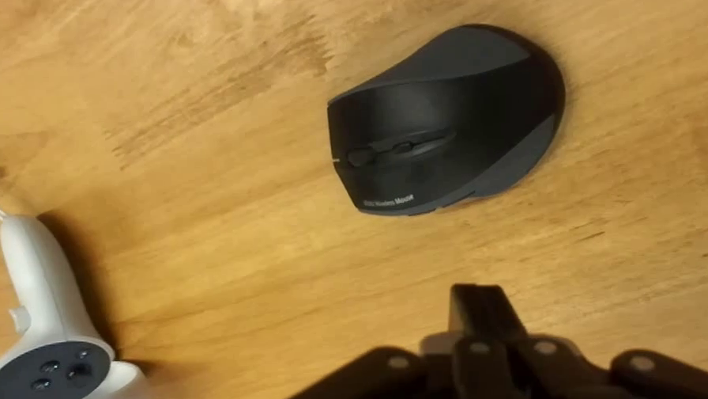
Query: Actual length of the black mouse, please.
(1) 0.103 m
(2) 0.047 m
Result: 1
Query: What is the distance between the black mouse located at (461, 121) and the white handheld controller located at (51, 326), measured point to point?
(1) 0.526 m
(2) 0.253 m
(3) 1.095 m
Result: 2
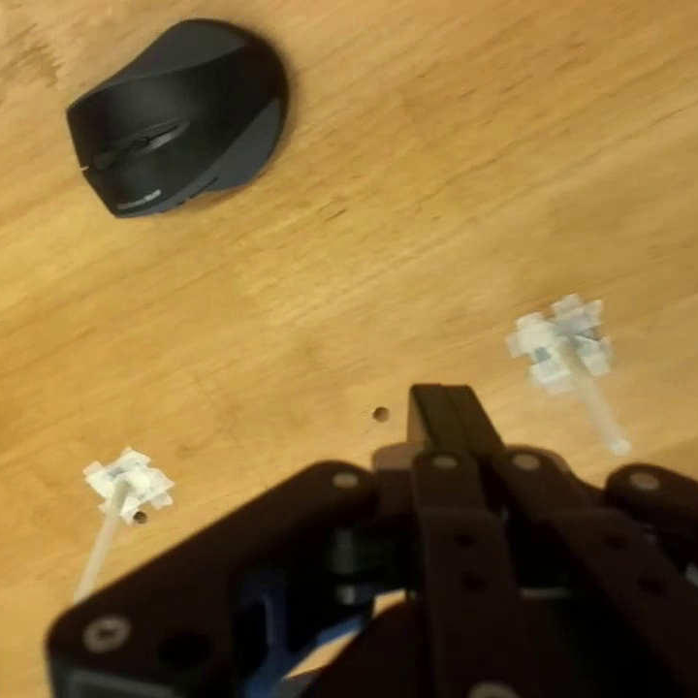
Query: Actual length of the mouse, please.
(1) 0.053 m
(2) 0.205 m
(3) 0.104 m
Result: 3
